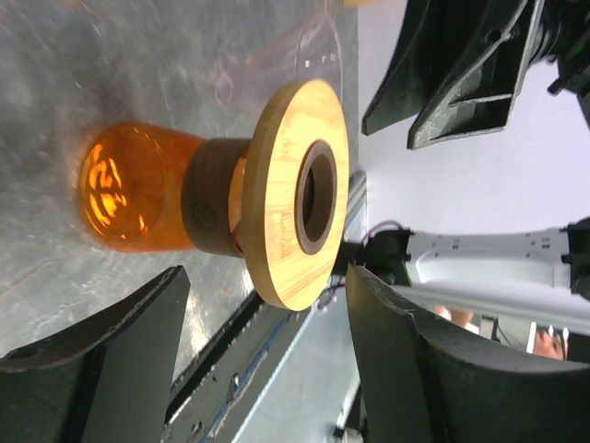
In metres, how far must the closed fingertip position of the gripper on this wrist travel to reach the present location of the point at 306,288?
0.069

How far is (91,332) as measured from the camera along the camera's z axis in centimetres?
8.2

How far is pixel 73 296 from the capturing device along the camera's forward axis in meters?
0.240

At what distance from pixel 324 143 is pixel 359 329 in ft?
0.377

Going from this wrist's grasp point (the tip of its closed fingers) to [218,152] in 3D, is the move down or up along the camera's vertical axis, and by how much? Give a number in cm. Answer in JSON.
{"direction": "up", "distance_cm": 5.6}

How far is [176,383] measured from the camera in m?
0.350

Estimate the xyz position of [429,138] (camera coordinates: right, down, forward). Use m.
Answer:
(0.086, -0.053, 0.262)

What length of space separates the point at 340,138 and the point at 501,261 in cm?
38.3

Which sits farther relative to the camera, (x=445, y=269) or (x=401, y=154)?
(x=401, y=154)

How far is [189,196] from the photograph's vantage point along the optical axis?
0.681 ft

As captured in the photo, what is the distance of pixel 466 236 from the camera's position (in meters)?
0.567

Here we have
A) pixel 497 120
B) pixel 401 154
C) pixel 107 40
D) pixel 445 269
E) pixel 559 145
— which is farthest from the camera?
pixel 401 154

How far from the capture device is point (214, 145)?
218mm

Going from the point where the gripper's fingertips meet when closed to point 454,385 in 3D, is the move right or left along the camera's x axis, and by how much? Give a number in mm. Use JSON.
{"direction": "right", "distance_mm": 36}

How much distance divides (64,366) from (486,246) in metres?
0.562

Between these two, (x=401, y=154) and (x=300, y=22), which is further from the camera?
(x=401, y=154)

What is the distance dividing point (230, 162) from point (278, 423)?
1.653 feet

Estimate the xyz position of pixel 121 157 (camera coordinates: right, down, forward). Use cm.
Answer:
(-10.4, -3.8, 23.2)

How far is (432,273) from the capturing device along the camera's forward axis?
22.59 inches

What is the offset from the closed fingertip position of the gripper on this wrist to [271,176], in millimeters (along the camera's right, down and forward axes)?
(1, -37, 14)

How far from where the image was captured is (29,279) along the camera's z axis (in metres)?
0.212

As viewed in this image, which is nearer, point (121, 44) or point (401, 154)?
point (121, 44)

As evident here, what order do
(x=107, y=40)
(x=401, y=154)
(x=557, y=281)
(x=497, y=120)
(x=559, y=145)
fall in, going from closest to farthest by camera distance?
1. (x=107, y=40)
2. (x=497, y=120)
3. (x=557, y=281)
4. (x=559, y=145)
5. (x=401, y=154)

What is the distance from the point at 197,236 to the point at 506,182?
0.769m

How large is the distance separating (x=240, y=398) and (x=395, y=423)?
1.339ft

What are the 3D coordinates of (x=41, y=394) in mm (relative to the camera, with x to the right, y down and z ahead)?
(-35, 24, 52)

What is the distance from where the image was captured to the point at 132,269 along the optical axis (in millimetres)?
284
